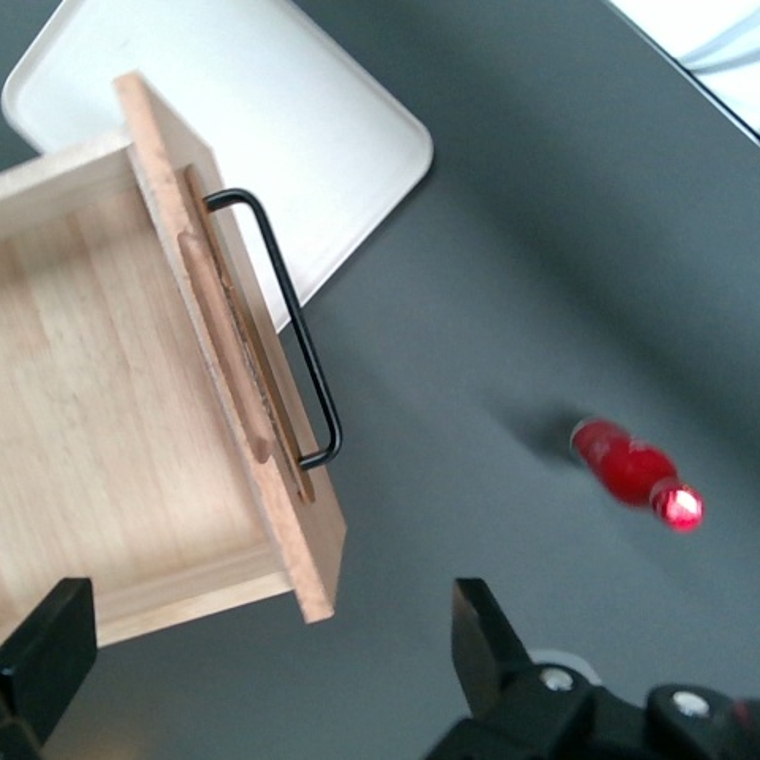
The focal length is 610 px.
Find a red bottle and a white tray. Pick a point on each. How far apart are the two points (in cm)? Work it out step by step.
Red bottle: pixel (637, 474), depth ~ 45.1 cm
White tray: pixel (306, 133), depth ~ 59.2 cm
Gap across the image ~ 39.6 cm
Depth gap = 59.2 - 45.1 = 14.1 cm
Straight-line distance = sqrt(gap across the image**2 + depth gap**2) = sqrt(39.6**2 + 14.1**2) = 42.0 cm
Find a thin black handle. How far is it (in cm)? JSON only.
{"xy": [231, 197], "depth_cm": 34.2}
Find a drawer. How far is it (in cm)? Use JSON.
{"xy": [46, 391], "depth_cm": 43.7}
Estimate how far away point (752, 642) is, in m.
0.588
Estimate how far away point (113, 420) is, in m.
0.434
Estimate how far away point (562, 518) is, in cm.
60.1
